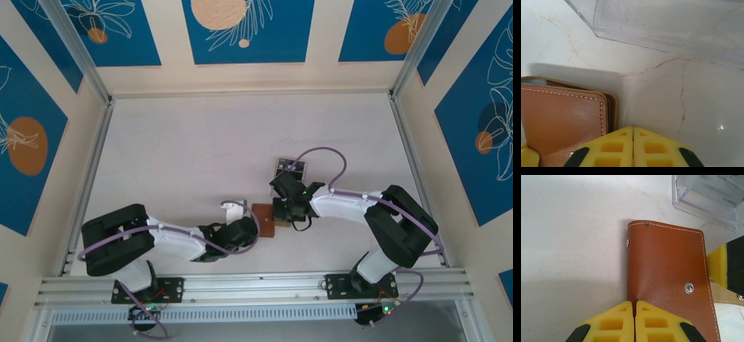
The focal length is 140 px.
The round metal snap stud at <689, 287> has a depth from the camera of 4.3 in.
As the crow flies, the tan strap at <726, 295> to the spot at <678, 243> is 2.8 in.
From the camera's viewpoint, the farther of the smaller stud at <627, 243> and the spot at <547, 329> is the smaller stud at <627, 243>.
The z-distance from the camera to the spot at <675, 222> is 5.6 in.
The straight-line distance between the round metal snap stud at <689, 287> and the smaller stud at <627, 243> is 2.4 in.
